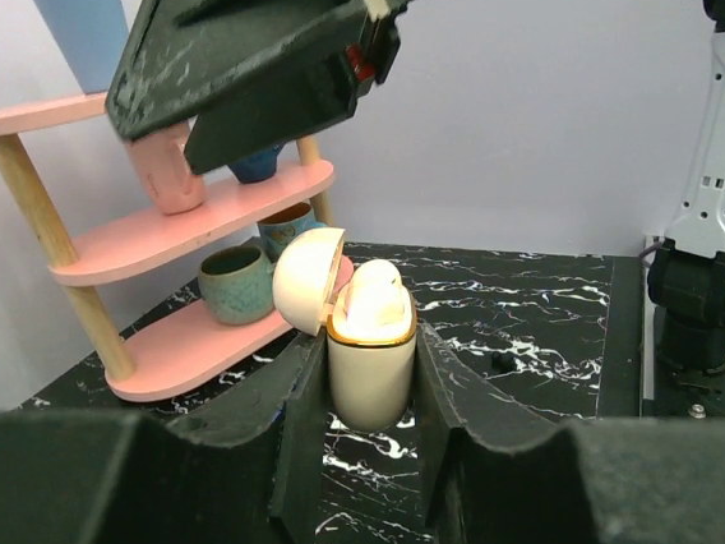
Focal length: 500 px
Q1. What's the camera depth reading for the charging case @ (372,388)?
A1. About 0.118 m.

Q2. I want to know how far the point at (37,256) is from the camera.
A2. Somewhere near 0.688 m.

Q3. So how far away from us is the point at (83,353) in this picture?
A3. The camera is 0.760 m from the point at (83,353).

Q4. Give the depth of the point at (368,86) relative to the camera.
A4. It's about 0.211 m away.

Q5. How much farther from the viewer is the point at (613,12) than the point at (374,65)?
A5. My estimate is 0.466 m.

Q6. Depth-wise, how much farther is the point at (369,479) than the point at (375,41)?
A6. Looks like 0.298 m.

Q7. Give the 3D distance separating the point at (369,479) and the charging case @ (372,388).
A7. 0.400 m

